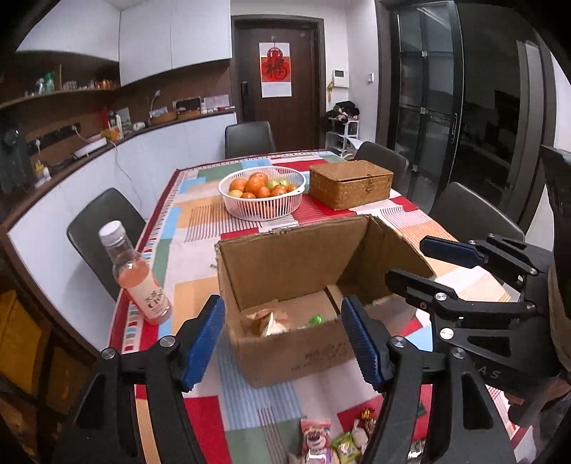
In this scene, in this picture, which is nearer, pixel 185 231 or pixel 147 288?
pixel 147 288

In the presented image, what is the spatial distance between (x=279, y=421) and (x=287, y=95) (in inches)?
100.60

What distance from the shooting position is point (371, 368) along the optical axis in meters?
0.069

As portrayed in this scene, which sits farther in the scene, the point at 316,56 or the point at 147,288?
the point at 316,56

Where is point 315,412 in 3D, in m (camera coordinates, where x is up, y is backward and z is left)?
(-0.220, -0.219, -0.042)

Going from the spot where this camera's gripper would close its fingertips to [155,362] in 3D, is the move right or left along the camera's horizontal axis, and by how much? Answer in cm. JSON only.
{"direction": "left", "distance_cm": 4.7}

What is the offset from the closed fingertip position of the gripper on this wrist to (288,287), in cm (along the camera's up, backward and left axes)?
(-3.6, -21.6, -1.0)

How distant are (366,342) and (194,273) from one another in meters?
0.416

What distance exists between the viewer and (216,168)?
3.245 ft

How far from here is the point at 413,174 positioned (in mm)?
1550

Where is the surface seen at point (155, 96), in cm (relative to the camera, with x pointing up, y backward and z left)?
(137.1, -145.3, 119.2)

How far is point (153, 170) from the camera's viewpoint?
1664 millimetres

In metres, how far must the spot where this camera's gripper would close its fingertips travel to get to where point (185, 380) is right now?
0.078

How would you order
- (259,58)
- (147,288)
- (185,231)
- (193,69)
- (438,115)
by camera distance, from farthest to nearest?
1. (259,58)
2. (193,69)
3. (438,115)
4. (185,231)
5. (147,288)

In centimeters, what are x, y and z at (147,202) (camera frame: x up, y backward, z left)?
(34.5, -161.1, 116.0)

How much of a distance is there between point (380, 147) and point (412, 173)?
3.169ft

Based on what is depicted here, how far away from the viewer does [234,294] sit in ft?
1.060

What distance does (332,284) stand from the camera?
14.72 inches

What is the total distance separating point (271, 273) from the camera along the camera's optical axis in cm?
31.9

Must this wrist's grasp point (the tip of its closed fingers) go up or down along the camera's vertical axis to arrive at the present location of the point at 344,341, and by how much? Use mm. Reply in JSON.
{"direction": "down", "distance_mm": 70}

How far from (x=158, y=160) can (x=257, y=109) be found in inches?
45.49

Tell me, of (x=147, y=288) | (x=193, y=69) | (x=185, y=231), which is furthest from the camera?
(x=193, y=69)

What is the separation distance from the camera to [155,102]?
4.982 feet

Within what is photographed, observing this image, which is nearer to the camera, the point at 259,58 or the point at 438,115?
the point at 438,115

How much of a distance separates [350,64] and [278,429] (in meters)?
2.703

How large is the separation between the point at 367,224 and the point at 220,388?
0.322 meters

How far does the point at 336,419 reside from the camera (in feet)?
0.682
